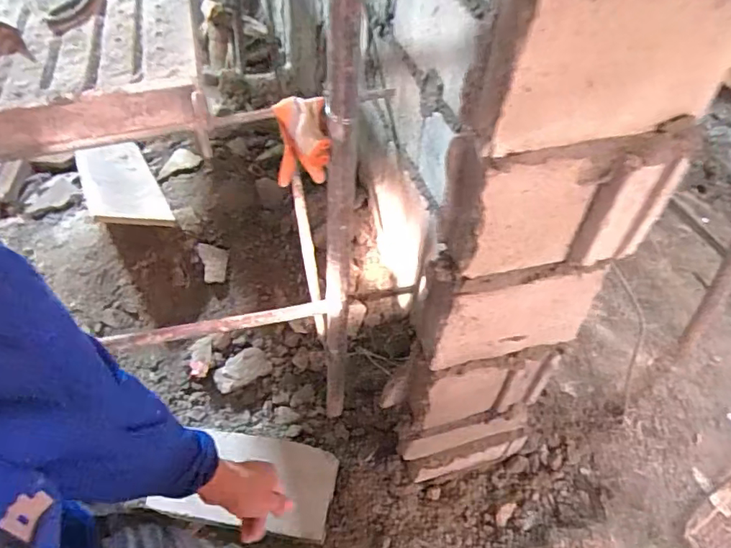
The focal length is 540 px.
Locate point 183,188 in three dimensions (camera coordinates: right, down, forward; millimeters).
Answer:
(-557, -262, 1641)

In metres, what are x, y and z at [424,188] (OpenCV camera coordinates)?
(0.141, -0.202, 1.277)

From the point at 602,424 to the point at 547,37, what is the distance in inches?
46.95

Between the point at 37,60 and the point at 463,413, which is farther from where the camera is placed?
the point at 463,413

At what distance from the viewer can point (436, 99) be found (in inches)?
45.08

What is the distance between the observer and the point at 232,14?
2554mm

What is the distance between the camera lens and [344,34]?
66.4 cm

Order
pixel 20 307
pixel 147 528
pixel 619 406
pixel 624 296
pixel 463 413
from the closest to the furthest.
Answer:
pixel 20 307 < pixel 147 528 < pixel 463 413 < pixel 619 406 < pixel 624 296

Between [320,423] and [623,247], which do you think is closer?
[623,247]

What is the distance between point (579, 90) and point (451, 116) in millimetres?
541

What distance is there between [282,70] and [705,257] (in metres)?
1.914

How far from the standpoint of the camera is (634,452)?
1.372 metres

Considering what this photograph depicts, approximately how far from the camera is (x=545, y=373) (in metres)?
1.064

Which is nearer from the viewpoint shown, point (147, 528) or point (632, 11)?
point (632, 11)

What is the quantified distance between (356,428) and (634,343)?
87.9 cm

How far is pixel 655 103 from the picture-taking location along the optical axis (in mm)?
616

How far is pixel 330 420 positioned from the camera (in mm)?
1413

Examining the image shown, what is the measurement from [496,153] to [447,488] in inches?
38.03

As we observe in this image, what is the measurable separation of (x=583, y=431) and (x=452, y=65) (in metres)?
0.979

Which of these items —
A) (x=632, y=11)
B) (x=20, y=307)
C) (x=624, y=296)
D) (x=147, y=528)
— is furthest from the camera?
(x=624, y=296)

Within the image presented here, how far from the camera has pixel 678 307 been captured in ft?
5.626

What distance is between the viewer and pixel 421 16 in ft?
3.778

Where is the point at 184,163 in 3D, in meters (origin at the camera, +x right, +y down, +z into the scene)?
(-0.590, -0.360, 1.752)
